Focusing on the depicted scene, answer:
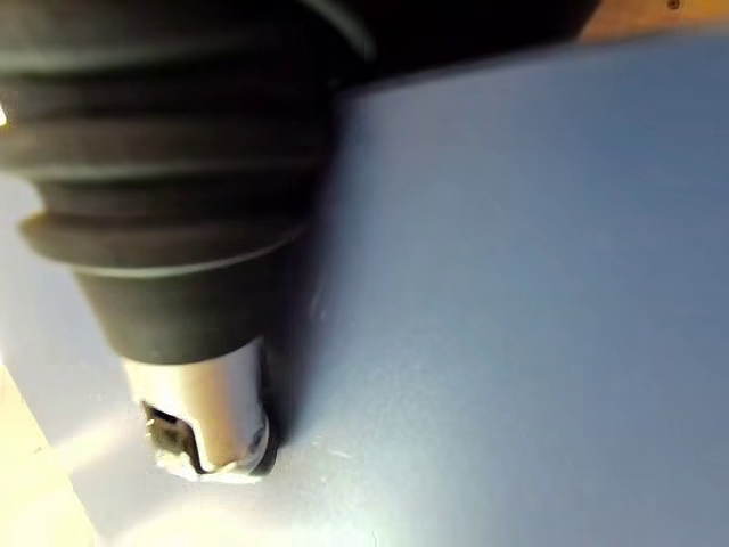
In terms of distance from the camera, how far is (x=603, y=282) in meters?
0.058

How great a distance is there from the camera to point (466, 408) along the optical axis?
73 mm

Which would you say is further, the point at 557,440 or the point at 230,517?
the point at 230,517

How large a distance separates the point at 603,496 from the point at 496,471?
0.019 m

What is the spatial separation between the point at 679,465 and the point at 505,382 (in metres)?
0.031

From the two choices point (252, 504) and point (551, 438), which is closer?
point (551, 438)

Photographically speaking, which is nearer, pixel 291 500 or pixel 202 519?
pixel 291 500

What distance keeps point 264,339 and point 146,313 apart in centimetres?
3.4

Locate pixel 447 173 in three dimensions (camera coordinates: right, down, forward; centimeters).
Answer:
(1.7, -2.1, 6.4)

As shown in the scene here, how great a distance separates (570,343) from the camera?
6.2 centimetres

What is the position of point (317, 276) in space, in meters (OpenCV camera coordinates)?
(-0.009, -0.003, 0.081)

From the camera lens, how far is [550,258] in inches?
2.36

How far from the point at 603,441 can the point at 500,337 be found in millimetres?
26

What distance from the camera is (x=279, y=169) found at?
61mm

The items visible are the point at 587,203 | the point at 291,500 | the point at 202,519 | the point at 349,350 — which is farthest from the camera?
the point at 202,519

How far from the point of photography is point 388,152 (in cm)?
6.8

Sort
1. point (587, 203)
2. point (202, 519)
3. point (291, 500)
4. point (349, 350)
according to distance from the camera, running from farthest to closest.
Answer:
point (202, 519) → point (291, 500) → point (349, 350) → point (587, 203)

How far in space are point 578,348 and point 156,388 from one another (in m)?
0.084

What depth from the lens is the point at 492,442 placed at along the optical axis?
0.072 m

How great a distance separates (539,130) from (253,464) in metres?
0.096

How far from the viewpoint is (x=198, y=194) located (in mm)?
56

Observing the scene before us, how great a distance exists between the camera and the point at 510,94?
0.057 meters

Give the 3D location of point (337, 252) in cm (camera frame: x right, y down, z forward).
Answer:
(-0.4, -0.8, 7.7)
